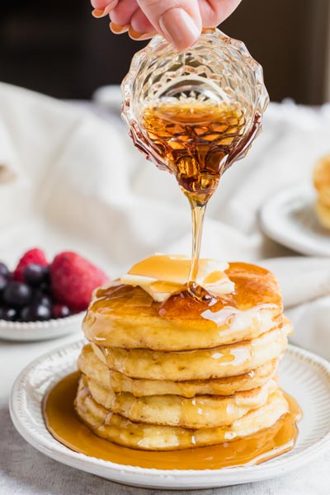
Along the viewing direction, how far away is the stack of pancakes at x=184, y=364? I need it in cm. Leave out the unit.
49.4
How far is the pat of butter at x=176, y=275 from where the picture was taken? I need it in cm. Leave out the unit.
51.8
Say the depth of the pancake at x=172, y=433. I need it in cm. Leave out the unit.
50.1
How far are the pancake at x=172, y=433 and the point at x=215, y=133 from each other? I need it in cm. Leave out the unit.
12.3
Quick one: depth of the point at x=233, y=61? I need it in cm. Leave out the unit.
50.2
Please report the distance between the lens and the point at x=215, y=133. I need it in cm. Leave out the unit.
49.3
